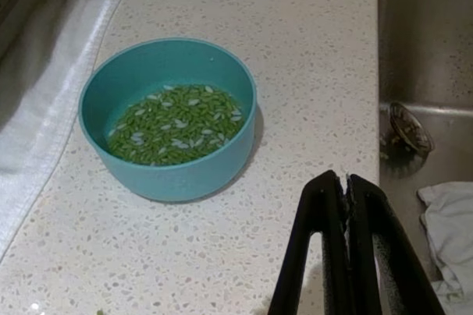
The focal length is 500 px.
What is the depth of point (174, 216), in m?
0.34
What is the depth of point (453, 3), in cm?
52.5
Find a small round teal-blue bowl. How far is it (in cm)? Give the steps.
Location: (156, 64)
Edge pixels: (167, 38), (167, 201)
Span in the image = 201 - 38 = 163 px
Actual span ~ 11.4 cm
Depth = focal length * actual span / span in the image = 500 * 11.4 / 163 = 35.0 cm
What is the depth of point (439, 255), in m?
0.56
